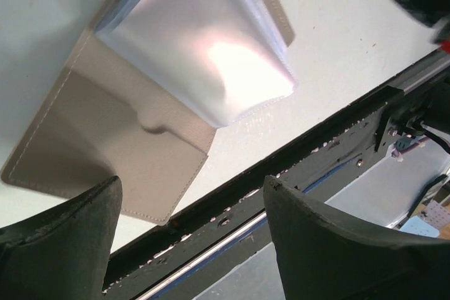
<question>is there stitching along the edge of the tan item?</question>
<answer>yes, there is</answer>
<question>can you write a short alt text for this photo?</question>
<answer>two dark gripper fingers reach over a white table edge near an open tan holder with clear plastic sleeves.</answer>
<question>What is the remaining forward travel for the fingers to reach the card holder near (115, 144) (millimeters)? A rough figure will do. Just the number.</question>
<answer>22</answer>
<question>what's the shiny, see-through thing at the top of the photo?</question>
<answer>a clear plastic sleeve</answer>
